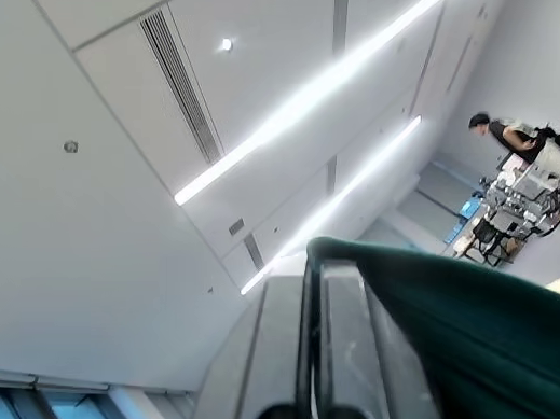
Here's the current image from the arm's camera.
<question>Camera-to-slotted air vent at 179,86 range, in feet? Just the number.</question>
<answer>6.3</answer>
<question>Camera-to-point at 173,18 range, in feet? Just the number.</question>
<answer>5.6</answer>
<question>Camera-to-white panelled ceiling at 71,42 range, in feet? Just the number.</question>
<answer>5.0</answer>
